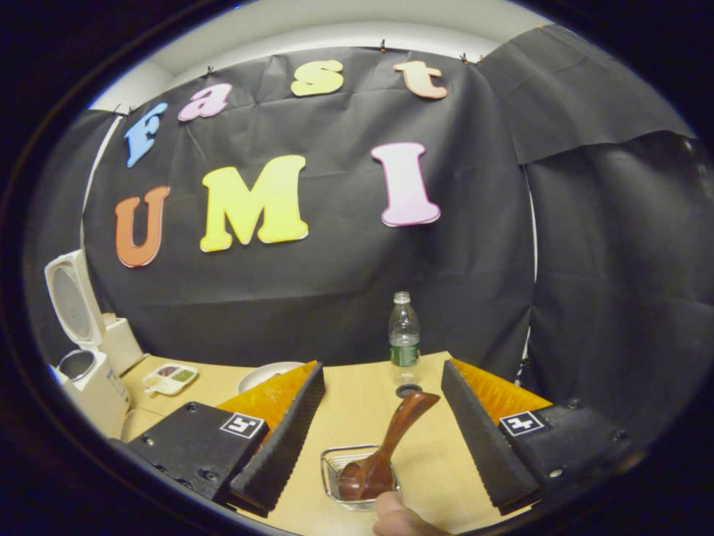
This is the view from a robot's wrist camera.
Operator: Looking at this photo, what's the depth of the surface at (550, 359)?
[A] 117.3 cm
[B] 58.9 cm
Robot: B
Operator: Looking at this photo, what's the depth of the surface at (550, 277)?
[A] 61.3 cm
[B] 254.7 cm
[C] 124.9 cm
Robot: A
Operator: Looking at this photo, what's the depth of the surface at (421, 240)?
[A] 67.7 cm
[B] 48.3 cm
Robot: A
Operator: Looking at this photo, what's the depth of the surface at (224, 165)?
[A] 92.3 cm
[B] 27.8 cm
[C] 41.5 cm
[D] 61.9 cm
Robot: D
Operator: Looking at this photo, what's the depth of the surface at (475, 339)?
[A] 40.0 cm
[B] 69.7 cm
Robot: B
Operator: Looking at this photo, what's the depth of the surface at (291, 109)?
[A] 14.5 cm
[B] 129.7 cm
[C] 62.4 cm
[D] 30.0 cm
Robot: C
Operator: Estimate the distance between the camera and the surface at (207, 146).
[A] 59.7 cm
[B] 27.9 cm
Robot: A
